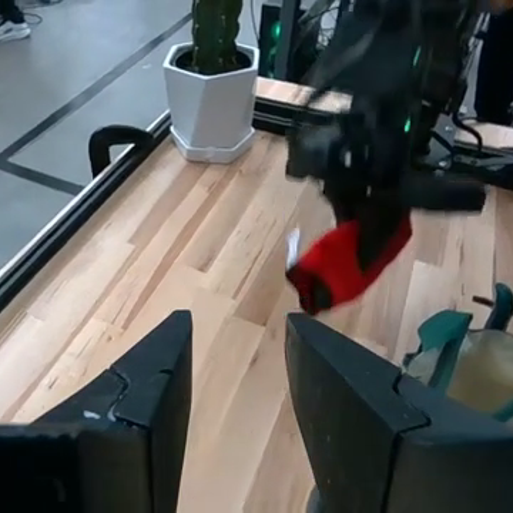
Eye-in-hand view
Is it an upward or downward move in the gripper's image to point at the bag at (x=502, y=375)?
=> down
side-to-side offset of the bag from fingertips
(in cm) Digits only. Use signs: + is right.
=> 19.0
Tell me the along-axis distance from the gripper's tips to the bag. (in cm) Digits only.
=> 16.1
